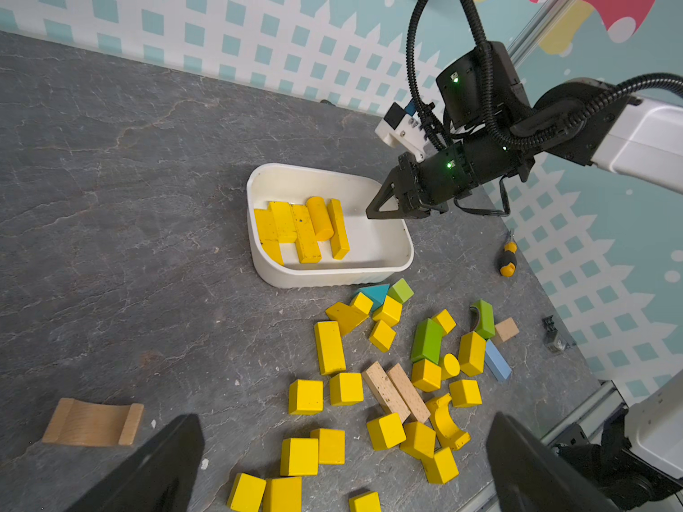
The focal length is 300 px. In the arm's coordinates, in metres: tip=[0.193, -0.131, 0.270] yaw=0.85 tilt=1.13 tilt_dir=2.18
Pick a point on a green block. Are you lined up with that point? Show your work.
Green block: pixel (426, 339)
Where the gripper would land if lowered straight down: (219, 467)
Offset right in the image: about 0.255 m
Offset up in the image: about 0.151 m
Image right, in the arm's axes = (cos(yaw), sin(yaw)) = (cos(0.85), sin(0.85)) = (0.660, 0.751)
Image up, in the arm's axes = (-sin(yaw), cos(yaw)) = (-0.751, 0.660)
Move = offset right * image right + offset up * image up = 0.255 * (0.660, 0.751) + 0.151 * (-0.751, 0.660) = (0.055, 0.291) m
Target = tip + move = (0.193, -0.131) + (0.055, 0.291) = (0.248, 0.160) m
Length of the move = sqrt(0.055^2 + 0.291^2) = 0.296 m
Lined up (within 0.02 m)? 0.296 >= 0.02, so no
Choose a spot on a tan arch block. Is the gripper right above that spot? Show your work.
Tan arch block: pixel (91, 422)
Where the gripper would land if lowered straight down: (219, 467)
Offset right in the image: about -0.109 m
Offset up in the image: about 0.028 m
Image right, in the arm's axes = (cos(yaw), sin(yaw)) = (cos(0.85), sin(0.85)) = (0.660, 0.751)
Image up, in the arm's axes = (-sin(yaw), cos(yaw)) = (-0.751, 0.660)
Move = offset right * image right + offset up * image up = -0.109 * (0.660, 0.751) + 0.028 * (-0.751, 0.660) = (-0.093, -0.063) m
Target = tip + move = (0.193, -0.131) + (-0.093, -0.063) = (0.100, -0.194) m
Length of the move = sqrt((-0.093)^2 + (-0.063)^2) = 0.112 m
Lined up (within 0.02 m)? 0.112 >= 0.02, so no
